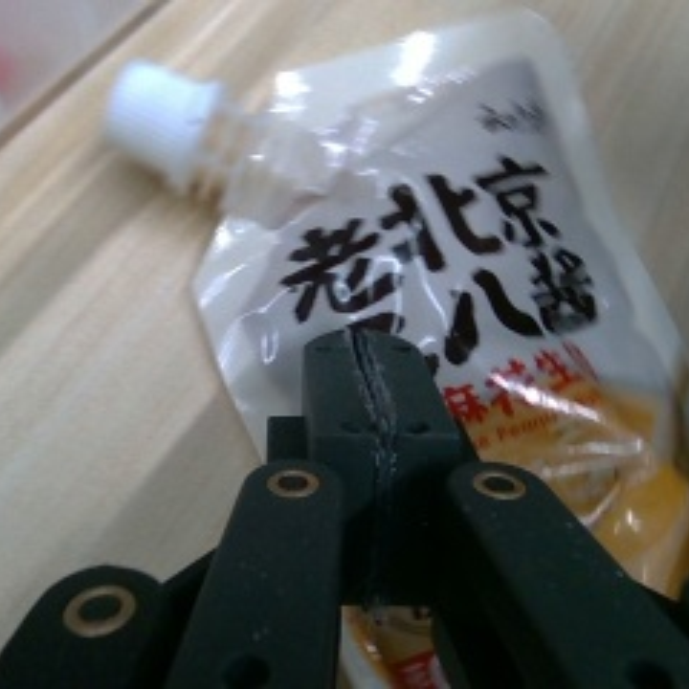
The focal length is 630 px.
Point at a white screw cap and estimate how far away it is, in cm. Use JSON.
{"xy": [159, 107], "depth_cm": 11.8}
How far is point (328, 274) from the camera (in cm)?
10.1
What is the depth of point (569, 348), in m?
0.099
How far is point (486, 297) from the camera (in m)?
0.098
